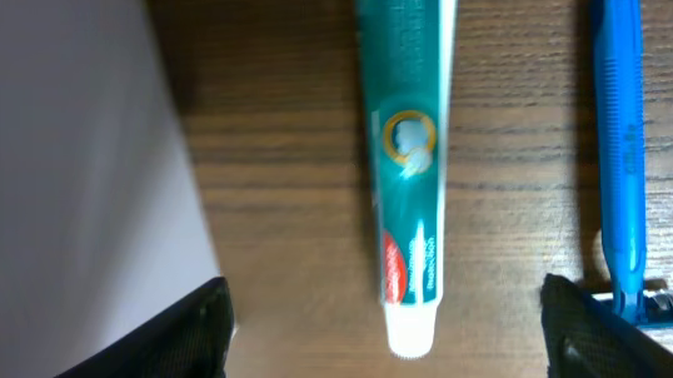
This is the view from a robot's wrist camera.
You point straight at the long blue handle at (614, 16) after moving 2.6 inches right and 2.3 inches up.
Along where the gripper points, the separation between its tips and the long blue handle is 1.7 inches.
